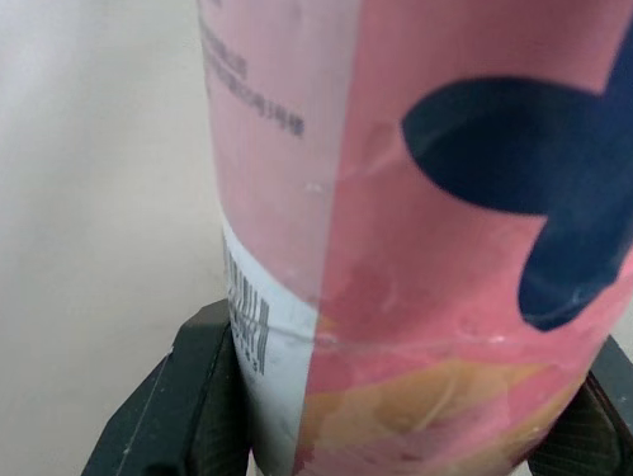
Of the surface at (626, 382) and the surface at (0, 264), the one in front from the camera's view is the surface at (626, 382).
Given the surface at (567, 441) and the surface at (140, 207), the farther one from the lens is the surface at (140, 207).
The segment joining the surface at (626, 382) and the surface at (140, 207) has a length of 5 in.
From the surface at (0, 264) to the surface at (612, 420) it is 5 in.
Going straight from the surface at (524, 441) to the surface at (74, 67) covers 6 in.
The surface at (74, 67) has a depth from the camera of 6 in.
From where the picture was taken, the surface at (612, 420) is about 2 in away.
